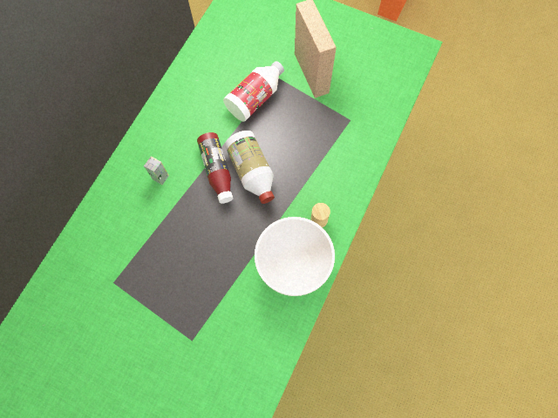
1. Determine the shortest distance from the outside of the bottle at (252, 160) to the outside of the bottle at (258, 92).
0.04m
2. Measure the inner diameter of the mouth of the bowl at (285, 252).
0.14m
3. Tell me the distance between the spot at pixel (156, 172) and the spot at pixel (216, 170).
0.12m
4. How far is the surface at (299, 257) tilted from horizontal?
0°
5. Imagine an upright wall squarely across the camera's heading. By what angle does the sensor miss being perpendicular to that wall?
19°
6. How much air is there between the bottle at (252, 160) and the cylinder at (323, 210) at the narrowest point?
0.08m
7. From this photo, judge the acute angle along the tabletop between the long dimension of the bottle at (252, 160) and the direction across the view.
65°
